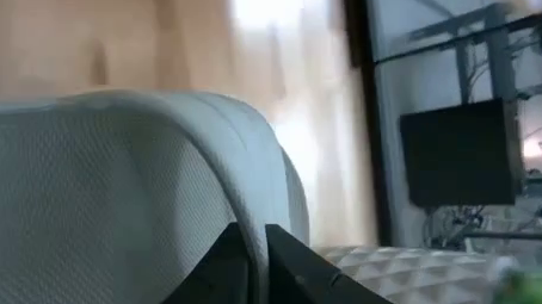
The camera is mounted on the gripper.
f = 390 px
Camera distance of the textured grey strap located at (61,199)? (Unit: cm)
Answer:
12.9 centimeters.
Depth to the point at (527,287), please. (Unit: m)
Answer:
0.234 meters.
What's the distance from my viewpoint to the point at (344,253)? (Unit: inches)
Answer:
11.5 inches.
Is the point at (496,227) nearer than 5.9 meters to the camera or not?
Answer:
Yes.
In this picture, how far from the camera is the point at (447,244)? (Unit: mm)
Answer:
2819 millimeters.
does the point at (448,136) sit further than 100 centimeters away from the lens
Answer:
Yes.
